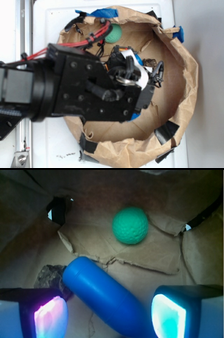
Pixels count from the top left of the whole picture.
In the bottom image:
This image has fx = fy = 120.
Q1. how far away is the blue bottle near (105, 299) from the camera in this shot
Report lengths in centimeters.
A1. 9.1cm

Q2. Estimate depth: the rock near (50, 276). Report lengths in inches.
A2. 4.1in

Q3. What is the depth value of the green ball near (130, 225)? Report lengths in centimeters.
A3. 11.4cm

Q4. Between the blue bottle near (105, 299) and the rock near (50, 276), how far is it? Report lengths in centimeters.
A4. 5.4cm

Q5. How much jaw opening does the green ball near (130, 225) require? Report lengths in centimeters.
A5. 3.8cm

